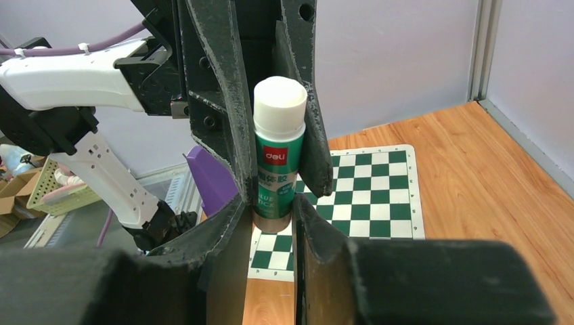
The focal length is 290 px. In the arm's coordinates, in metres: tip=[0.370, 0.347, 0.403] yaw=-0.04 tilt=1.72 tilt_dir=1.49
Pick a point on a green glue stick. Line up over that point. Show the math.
Green glue stick: at (279, 94)
Where the gripper would land: (272, 195)
Gap right in the image: about 0.023 m
Gap up in the image: about -0.017 m (measured parallel to the ground, though from here the point appears above the landing spot)
Image right, in the arm's axes = (cos(yaw), sin(yaw)) = (cos(-0.04), sin(-0.04)) = (0.999, -0.040)
Image up, in the arm's axes = (-sin(yaw), cos(yaw)) = (0.040, 0.999)
Move = gap right * image right + gap up * image up = 0.023 * (0.999, -0.040) + (-0.017) * (0.040, 0.999) = (0.022, -0.018) m
Goal = tip + move = (0.370, 0.347) + (0.022, -0.018) = (0.392, 0.329) m
Length of the move = sqrt(0.022^2 + (-0.018)^2) = 0.028 m
Lined up before the move (within 0.02 m)? 0.028 >= 0.02, so no
